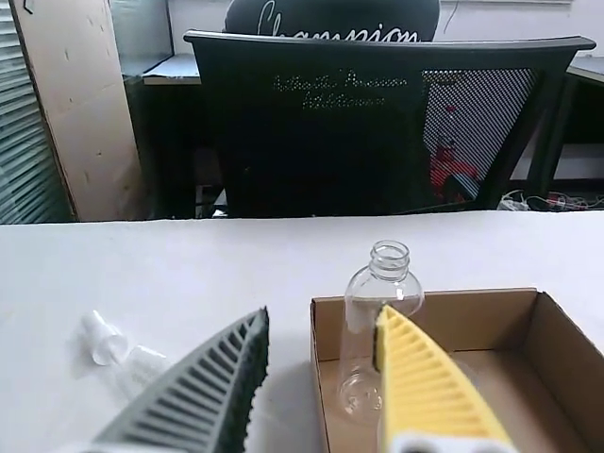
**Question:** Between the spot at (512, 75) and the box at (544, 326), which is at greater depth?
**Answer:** the spot at (512, 75)

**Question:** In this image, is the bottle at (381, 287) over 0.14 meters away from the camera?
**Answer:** yes

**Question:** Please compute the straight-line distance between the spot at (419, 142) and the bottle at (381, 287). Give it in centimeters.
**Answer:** 51.2 centimeters

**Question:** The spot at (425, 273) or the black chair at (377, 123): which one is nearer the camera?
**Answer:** the spot at (425, 273)

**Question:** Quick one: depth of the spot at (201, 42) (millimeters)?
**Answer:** 608 millimeters

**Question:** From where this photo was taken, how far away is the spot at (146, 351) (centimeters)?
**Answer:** 36.7 centimeters

